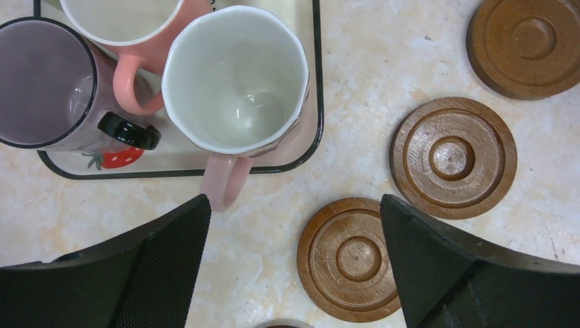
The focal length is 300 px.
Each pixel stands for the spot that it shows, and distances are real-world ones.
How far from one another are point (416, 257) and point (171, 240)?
0.087 m

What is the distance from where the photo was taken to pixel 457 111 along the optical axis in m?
0.262

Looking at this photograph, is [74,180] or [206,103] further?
[74,180]

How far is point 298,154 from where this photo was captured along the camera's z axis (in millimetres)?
272

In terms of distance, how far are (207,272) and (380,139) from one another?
8.01 inches

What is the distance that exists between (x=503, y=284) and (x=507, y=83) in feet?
0.867

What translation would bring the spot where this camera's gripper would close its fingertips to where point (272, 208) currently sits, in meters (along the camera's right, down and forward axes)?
(-0.021, 0.022, 0.126)

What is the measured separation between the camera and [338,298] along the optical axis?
26.2cm

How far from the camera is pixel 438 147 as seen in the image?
0.265m

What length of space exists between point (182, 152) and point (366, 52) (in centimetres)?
19.8

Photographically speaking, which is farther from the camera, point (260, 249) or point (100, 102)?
point (260, 249)

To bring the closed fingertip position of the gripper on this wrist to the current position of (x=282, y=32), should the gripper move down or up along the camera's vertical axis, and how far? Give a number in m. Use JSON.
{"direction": "up", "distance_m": 0.093}

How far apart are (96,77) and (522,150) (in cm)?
35.2

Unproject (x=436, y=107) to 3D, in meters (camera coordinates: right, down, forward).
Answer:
(0.126, -0.051, 0.263)

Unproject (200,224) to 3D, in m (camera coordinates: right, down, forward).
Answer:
(-0.042, 0.027, 0.133)

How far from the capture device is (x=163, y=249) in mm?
95

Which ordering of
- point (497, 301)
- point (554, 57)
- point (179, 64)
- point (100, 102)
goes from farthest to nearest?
point (554, 57), point (100, 102), point (179, 64), point (497, 301)

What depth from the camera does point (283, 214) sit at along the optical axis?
27.5cm

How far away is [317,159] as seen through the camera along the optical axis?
27.6 cm

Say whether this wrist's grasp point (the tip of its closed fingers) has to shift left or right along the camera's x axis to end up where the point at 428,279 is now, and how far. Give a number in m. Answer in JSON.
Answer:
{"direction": "right", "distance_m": 0.044}

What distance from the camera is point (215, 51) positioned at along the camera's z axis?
0.187m

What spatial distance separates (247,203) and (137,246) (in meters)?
0.195

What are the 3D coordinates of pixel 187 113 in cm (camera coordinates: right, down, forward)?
(-6.4, -3.0, 17.5)

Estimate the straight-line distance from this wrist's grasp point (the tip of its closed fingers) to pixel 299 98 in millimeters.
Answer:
58

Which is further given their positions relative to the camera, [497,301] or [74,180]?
[74,180]

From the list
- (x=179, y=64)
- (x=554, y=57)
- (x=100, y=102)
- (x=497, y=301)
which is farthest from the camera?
(x=554, y=57)

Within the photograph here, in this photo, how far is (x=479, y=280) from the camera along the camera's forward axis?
2.78 inches
